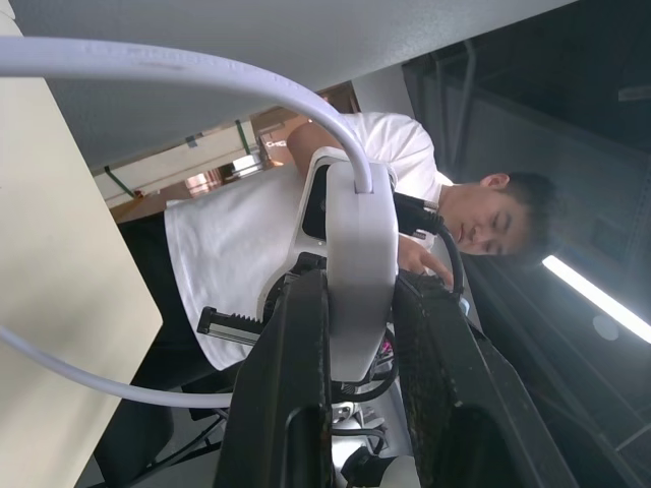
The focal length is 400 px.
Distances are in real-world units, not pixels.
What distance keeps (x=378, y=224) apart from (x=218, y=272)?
70.3cm

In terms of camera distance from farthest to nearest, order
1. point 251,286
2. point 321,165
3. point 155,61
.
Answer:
point 251,286, point 321,165, point 155,61

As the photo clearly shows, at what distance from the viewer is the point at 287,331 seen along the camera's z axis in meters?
0.070

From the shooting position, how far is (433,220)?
0.609ft

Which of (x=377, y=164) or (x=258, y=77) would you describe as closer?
(x=258, y=77)

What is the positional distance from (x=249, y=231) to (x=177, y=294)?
18.1 centimetres

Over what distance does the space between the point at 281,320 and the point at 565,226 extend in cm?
82.9

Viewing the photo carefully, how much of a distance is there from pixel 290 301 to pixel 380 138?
0.758m

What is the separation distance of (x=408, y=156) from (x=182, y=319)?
54.5 centimetres

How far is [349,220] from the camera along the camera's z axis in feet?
0.282

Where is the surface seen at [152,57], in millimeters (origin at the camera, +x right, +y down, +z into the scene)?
(-27, -29, 61)

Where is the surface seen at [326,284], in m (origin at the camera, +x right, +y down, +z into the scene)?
(0.000, 0.008, 0.088)

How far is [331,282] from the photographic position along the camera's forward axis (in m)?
0.090

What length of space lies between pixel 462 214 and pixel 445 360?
2.552ft

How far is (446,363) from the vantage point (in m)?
0.063

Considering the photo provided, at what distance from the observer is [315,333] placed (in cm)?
6.9

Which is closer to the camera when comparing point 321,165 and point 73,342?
point 321,165

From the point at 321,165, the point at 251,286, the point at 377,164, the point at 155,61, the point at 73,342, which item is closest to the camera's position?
the point at 155,61

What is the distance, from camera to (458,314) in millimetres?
73

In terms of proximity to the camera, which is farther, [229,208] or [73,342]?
[229,208]

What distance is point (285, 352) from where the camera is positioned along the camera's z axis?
6.6 centimetres

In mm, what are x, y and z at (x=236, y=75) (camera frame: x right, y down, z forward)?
(-15, -28, 66)

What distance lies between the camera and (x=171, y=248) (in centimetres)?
74.9
